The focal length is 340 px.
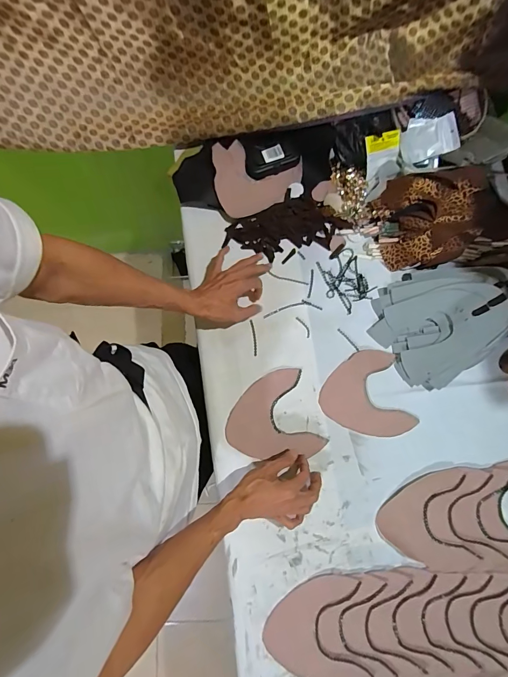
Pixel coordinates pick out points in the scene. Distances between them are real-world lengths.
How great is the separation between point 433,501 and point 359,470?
0.135m

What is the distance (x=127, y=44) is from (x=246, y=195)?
0.334m

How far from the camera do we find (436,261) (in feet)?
2.148

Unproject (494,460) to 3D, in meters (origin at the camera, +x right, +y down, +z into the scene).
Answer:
(0.433, 0.219, 0.614)

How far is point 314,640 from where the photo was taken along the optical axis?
569mm

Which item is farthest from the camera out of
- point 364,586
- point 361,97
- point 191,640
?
point 191,640

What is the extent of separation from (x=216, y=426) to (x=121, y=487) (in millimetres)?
300

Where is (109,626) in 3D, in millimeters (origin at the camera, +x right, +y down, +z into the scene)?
(-126, 251, 297)

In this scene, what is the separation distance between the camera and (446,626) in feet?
1.873

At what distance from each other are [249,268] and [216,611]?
52.36 inches

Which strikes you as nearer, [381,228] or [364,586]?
[364,586]

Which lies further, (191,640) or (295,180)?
(191,640)

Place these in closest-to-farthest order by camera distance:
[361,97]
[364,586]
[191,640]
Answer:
[364,586]
[361,97]
[191,640]

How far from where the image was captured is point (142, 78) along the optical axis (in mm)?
682

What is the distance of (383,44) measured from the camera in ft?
2.189

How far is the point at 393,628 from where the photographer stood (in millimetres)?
568

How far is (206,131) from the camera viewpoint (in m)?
0.695

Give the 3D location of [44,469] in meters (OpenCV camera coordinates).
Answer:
(-0.138, 0.087, 0.225)

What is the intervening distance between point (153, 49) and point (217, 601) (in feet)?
5.479

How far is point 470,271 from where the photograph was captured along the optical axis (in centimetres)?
65.1

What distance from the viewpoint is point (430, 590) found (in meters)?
0.579

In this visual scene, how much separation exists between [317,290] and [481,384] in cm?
35.6
